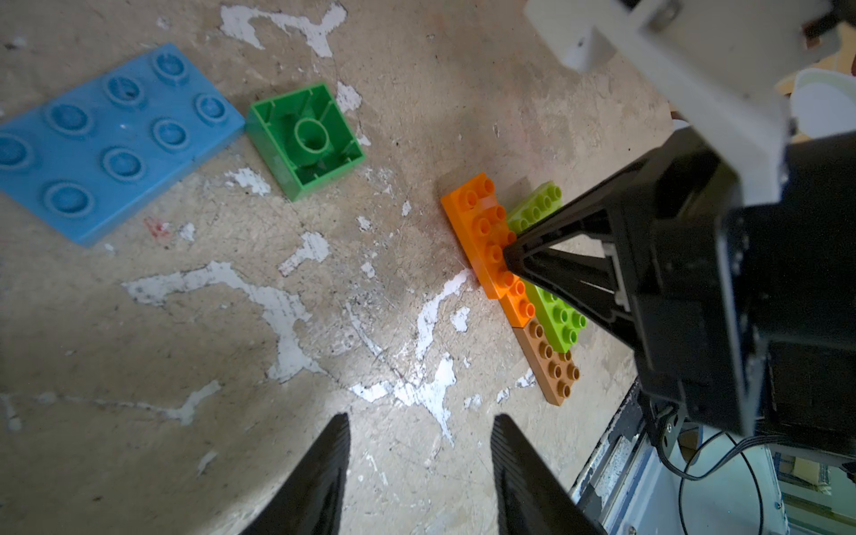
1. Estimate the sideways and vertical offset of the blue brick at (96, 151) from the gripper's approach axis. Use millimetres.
left 100 millimetres; up 75 millimetres
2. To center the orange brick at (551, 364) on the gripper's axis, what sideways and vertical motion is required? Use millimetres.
right 88 millimetres; down 64 millimetres
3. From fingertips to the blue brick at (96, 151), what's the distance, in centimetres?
12.9 centimetres
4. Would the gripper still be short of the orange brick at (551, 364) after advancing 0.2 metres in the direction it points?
no
